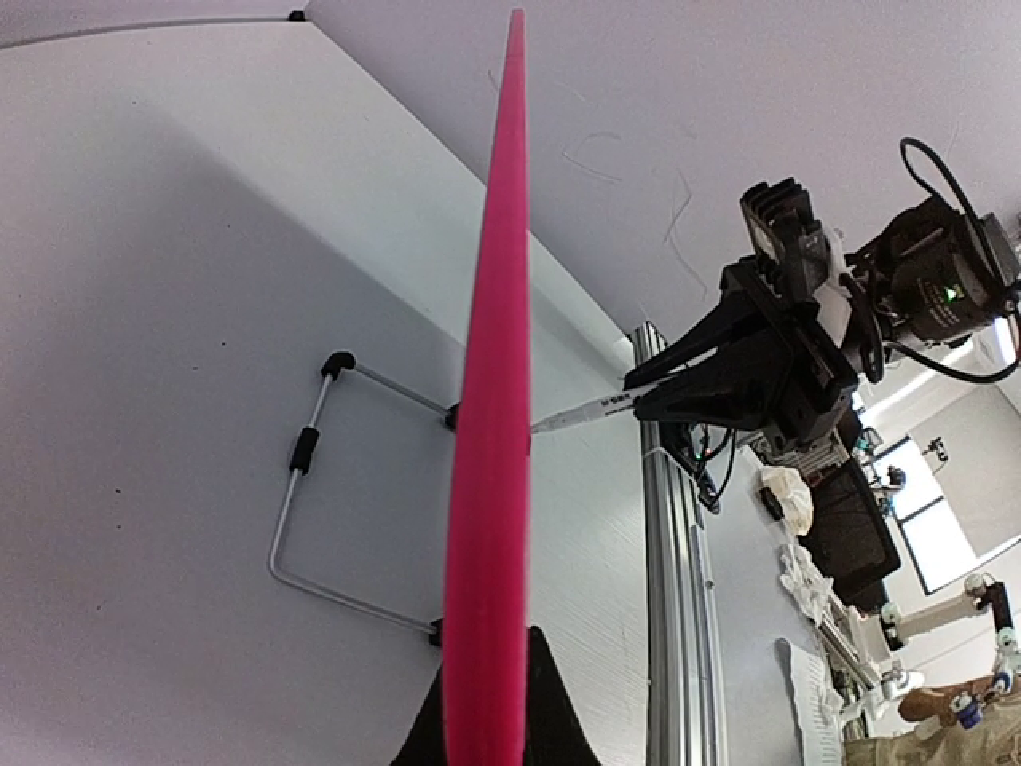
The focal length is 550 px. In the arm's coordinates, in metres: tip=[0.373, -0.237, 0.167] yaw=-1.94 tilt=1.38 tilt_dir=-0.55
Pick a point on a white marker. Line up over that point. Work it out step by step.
White marker: pixel (600, 407)
Where the gripper would land: (224, 727)
Error right in the picture ≈ 0.097 m
Error up in the picture ≈ 0.157 m
Picture right, in the arm's axes = (cos(yaw), sin(yaw)) = (cos(-1.94), sin(-1.94)) = (-0.361, -0.933)
Picture up, in the arm's axes = (-sin(yaw), cos(yaw)) = (0.933, -0.361)
Move = error right * picture right + error up * picture up = 0.097 * (-0.361, -0.933) + 0.157 * (0.933, -0.361) = (0.111, -0.147) m
Target = tip + move = (0.373, -0.237) + (0.111, -0.147) = (0.484, -0.384) m
Length of the move = sqrt(0.111^2 + (-0.147)^2) = 0.184 m
Already lined up (within 0.02 m)? 0.184 >= 0.02, so no
